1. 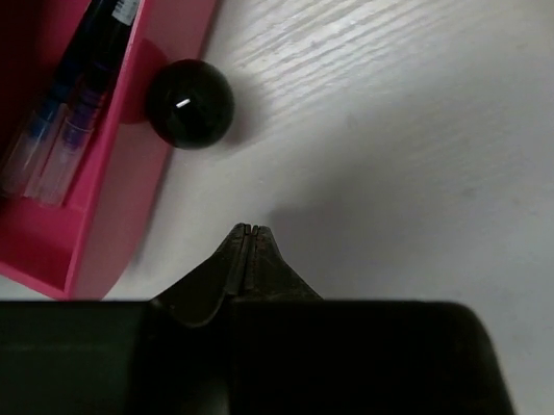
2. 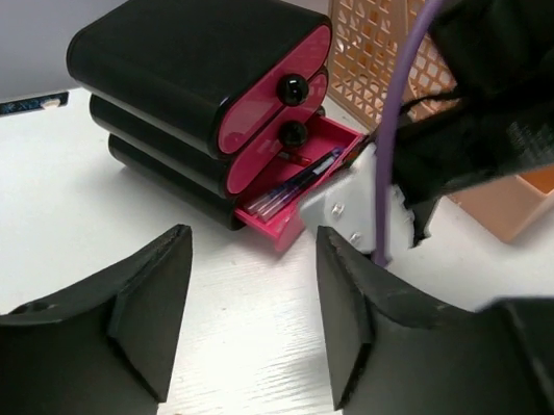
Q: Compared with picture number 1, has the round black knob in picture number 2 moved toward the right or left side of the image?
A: right
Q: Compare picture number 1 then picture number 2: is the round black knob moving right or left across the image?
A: right
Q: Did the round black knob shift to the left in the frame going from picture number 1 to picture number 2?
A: no
